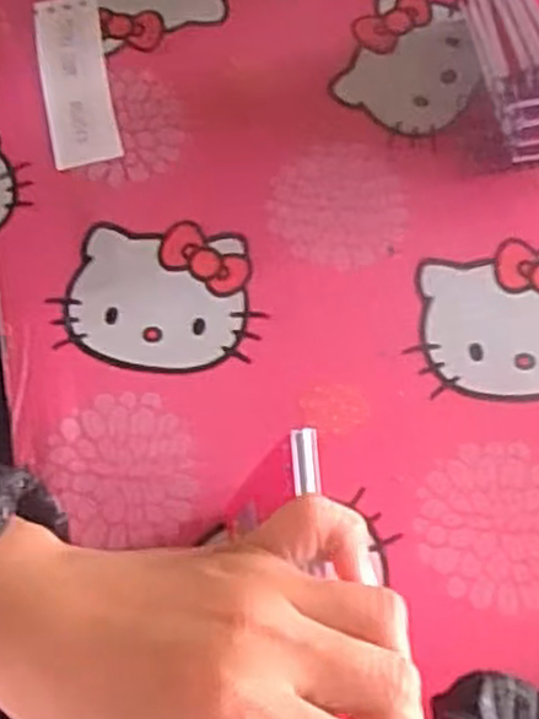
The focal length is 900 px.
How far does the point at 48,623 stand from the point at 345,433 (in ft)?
0.510

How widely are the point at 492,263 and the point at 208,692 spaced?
0.784ft

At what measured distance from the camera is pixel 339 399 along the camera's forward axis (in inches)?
14.62

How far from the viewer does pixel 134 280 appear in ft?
1.323

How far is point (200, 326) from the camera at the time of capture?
39.0 cm

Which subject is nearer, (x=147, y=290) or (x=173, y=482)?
(x=173, y=482)

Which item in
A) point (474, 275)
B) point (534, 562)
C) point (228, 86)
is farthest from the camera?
point (228, 86)

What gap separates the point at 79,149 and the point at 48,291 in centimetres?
7.9

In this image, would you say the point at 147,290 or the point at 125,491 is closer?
the point at 125,491

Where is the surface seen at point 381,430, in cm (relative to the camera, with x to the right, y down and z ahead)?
(4.6, 2.9, 36.5)

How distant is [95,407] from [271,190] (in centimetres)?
12.8

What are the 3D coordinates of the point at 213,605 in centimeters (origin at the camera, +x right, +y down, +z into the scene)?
(-1.5, 6.6, 24.0)

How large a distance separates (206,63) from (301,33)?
0.166ft

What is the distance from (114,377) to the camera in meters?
0.383

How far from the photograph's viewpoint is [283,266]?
1.306ft

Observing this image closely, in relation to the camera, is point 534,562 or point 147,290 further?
point 147,290

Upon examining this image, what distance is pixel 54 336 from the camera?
15.43 inches

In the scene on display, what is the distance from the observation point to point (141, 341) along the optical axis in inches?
15.32

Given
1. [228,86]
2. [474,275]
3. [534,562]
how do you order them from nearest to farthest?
[534,562], [474,275], [228,86]

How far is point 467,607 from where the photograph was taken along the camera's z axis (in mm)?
333

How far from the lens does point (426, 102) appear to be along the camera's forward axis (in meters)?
0.429

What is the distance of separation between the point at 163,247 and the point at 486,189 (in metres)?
0.149

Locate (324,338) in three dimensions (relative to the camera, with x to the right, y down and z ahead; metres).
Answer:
(0.024, -0.009, 0.383)
